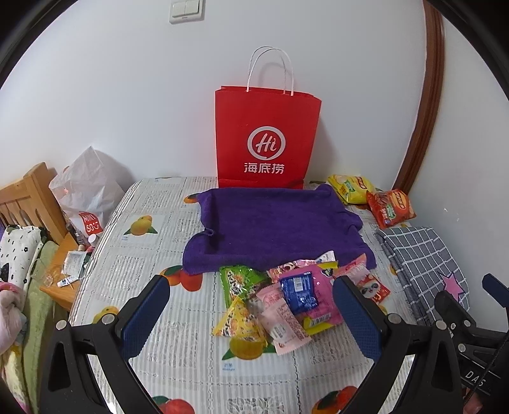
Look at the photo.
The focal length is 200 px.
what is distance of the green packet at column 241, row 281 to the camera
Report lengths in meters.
0.292 m.
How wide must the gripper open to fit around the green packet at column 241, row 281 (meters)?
0.054 m.
